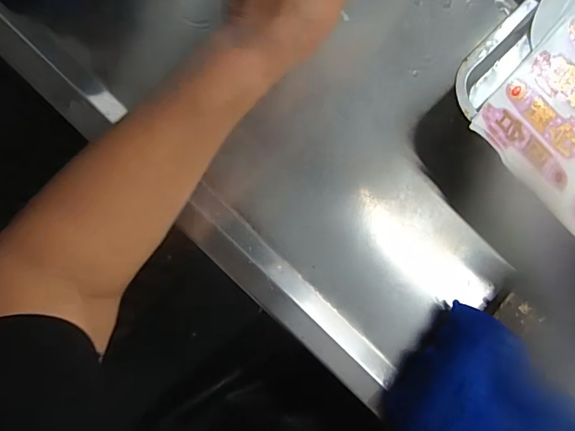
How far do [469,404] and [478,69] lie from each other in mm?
285

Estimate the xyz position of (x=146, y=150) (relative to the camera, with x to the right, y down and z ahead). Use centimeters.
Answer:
(-8.9, -4.0, 29.6)

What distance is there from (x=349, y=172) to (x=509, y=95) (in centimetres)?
16.0

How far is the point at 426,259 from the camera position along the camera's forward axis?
400mm

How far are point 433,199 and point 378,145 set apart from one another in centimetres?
7.6

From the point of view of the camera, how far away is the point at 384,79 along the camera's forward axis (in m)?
0.431

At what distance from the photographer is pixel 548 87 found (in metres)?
0.378

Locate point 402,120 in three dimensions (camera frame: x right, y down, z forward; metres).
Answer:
(0.117, -0.092, 0.418)

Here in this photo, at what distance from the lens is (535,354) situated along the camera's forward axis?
1.184ft

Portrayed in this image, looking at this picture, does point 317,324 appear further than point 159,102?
Yes

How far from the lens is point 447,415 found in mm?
316

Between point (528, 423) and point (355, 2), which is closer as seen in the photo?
point (528, 423)

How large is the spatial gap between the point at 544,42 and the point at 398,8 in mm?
149

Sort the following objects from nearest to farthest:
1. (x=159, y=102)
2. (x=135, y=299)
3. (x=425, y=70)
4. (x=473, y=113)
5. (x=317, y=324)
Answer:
(x=159, y=102)
(x=473, y=113)
(x=317, y=324)
(x=425, y=70)
(x=135, y=299)

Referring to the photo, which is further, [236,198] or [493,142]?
[236,198]

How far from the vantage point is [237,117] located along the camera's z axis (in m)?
0.325

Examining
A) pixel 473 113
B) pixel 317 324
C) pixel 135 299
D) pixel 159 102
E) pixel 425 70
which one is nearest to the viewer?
pixel 159 102

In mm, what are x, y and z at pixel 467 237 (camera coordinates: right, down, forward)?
(180, 23, 397)

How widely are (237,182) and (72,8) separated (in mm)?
207

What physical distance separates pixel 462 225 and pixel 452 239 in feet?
0.057

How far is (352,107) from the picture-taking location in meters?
0.423

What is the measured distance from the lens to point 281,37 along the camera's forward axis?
12.32 inches

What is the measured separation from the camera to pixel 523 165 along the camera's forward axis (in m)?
0.336
